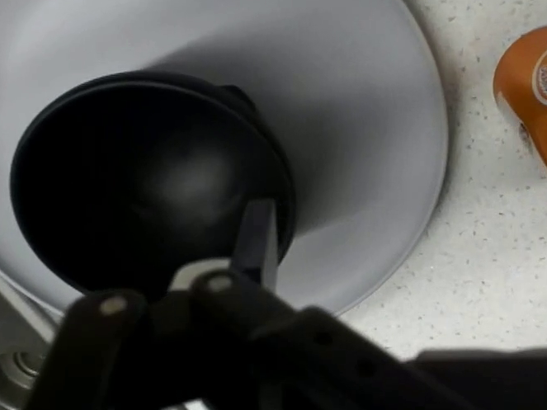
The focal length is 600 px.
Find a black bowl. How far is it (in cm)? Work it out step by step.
Pixel: (148, 153)
Edges: (19, 224), (276, 140)
Size in pixels = √((276 - 19)² + (224 - 140)²) = 270 px
Real size ≈ 11.8 cm
Depth = focal length · real size / size in pixels = 600 · 11.8 / 270 = 26.2 cm
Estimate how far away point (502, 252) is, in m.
0.363
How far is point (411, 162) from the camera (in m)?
0.320
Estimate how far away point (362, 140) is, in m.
0.320
